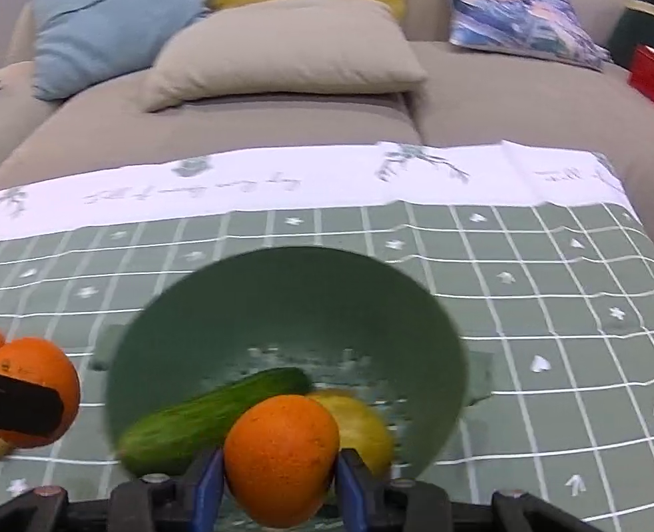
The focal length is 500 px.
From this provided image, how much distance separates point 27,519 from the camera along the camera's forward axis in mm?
69

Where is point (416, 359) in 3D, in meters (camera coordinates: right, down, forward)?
(0.056, 0.056, 0.301)

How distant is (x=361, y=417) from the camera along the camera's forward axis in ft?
0.829

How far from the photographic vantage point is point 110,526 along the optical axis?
6.8 centimetres

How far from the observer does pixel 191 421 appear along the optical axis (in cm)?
22.6

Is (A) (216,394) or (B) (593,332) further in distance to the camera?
(B) (593,332)

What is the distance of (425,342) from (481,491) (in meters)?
0.099

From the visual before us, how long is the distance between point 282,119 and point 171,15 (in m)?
0.528

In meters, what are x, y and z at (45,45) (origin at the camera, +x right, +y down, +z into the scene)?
(-0.641, -0.553, 0.966)

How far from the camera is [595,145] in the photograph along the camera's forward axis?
2.164 feet

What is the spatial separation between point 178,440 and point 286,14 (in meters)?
0.848

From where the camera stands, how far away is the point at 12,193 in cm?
63.4

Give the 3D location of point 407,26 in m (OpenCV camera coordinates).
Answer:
(0.205, -0.598, 1.129)

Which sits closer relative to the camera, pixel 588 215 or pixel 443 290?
pixel 443 290

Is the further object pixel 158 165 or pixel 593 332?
pixel 158 165

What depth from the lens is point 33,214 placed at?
570 millimetres

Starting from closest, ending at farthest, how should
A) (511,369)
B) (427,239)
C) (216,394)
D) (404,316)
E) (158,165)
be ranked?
(216,394), (404,316), (511,369), (427,239), (158,165)

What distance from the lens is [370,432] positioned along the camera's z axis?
248 millimetres

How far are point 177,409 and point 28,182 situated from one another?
23.86 inches

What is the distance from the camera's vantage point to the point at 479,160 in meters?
0.604

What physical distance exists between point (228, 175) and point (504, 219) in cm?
32.4

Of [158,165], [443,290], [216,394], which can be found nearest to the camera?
[216,394]

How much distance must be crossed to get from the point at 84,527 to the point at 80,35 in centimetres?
118.2
